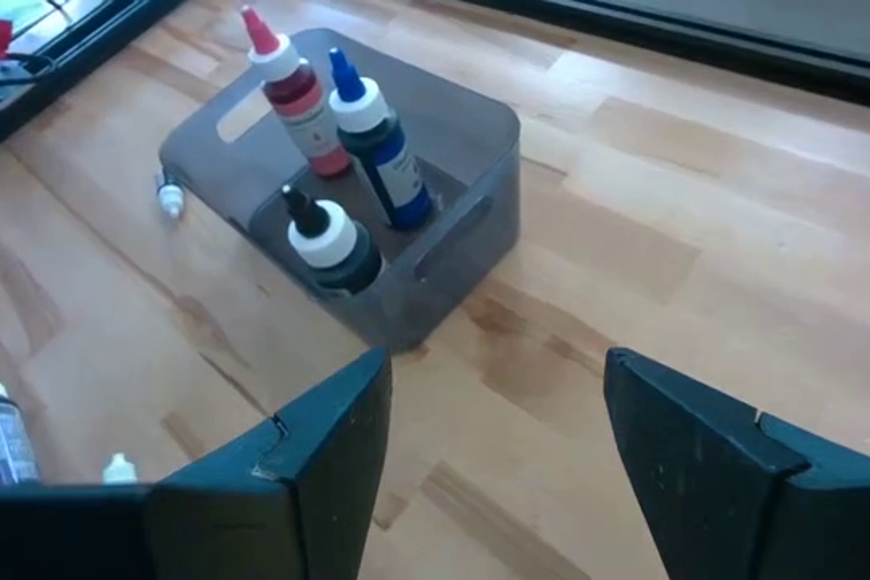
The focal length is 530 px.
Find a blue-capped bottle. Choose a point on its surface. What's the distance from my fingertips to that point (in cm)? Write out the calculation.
Where the fingertips would meet: pixel (512, 376), depth ~ 10.9 cm
Blue-capped bottle: pixel (371, 134), depth ~ 27.6 cm
Forward = object depth - fingertip depth = 27.6 - 10.9 = 16.7 cm
Right of the fingertips ~ -5.8 cm
Down from the fingertips ~ -9.9 cm
Total distance = sqrt(forward**2 + right**2 + down**2) = sqrt(16.7**2 + (-5.8)**2 + (-9.9)**2) = 20.3 cm
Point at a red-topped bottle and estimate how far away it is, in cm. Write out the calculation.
Pixel: (292, 87)
Edge pixels: (271, 102), (317, 75)
Apparent span = sqrt((317 - 271)**2 + (102 - 75)**2) = 53 px
Actual span ~ 3.3 cm
Depth = focal length * actual span / apparent span = 530 * 3.3 / 53 = 33.0 cm
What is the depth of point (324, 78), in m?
0.35
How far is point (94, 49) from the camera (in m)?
0.55
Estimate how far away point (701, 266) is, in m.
0.29
